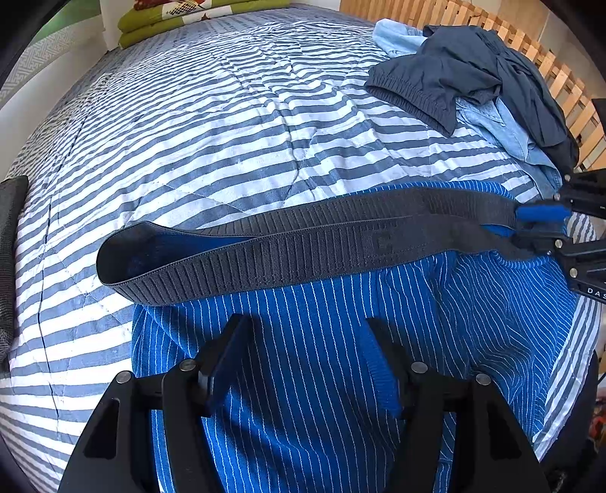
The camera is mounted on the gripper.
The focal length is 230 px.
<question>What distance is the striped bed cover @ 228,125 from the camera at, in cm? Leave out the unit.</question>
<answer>17.4</answer>
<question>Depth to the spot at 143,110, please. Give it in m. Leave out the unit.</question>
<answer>0.196</answer>
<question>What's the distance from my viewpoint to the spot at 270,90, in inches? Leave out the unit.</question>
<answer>8.0</answer>
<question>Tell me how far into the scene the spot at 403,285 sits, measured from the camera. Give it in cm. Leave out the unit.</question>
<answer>12.0</answer>
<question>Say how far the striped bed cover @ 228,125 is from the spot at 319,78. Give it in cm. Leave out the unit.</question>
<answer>13.4</answer>
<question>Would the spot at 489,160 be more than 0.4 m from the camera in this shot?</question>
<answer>no</answer>
